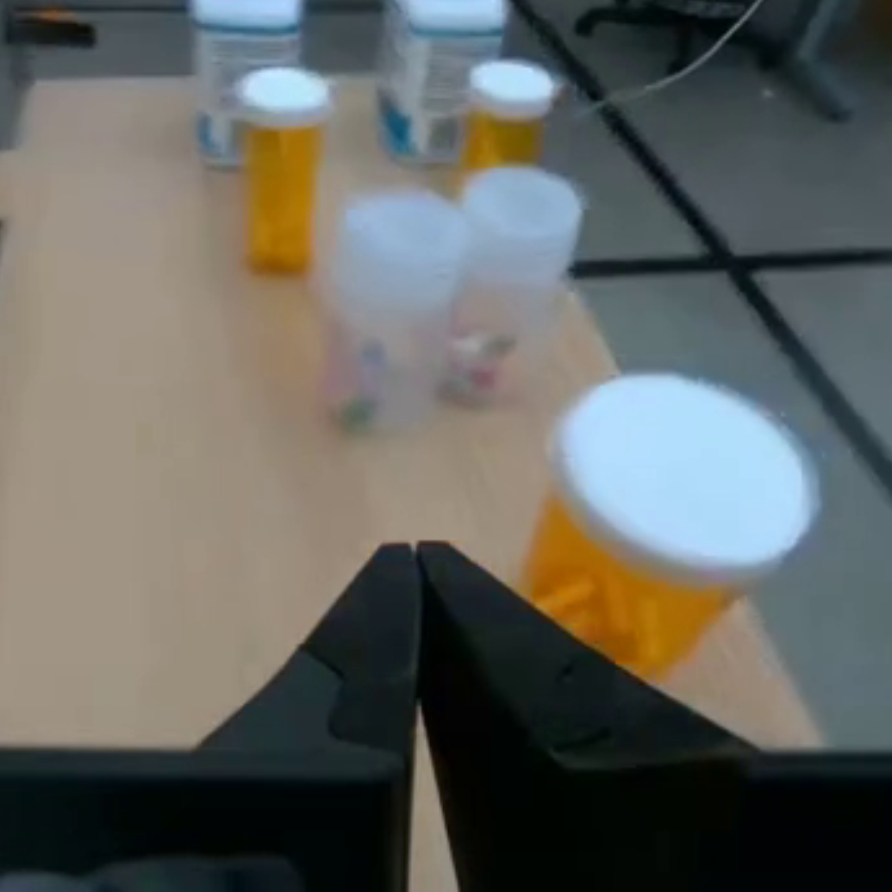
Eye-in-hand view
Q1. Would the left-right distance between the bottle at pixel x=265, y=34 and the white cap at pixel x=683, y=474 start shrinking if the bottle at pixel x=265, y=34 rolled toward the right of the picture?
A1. yes

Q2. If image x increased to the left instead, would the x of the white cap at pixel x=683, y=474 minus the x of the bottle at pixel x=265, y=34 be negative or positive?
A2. negative

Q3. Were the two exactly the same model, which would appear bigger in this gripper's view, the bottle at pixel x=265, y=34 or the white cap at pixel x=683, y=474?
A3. the white cap

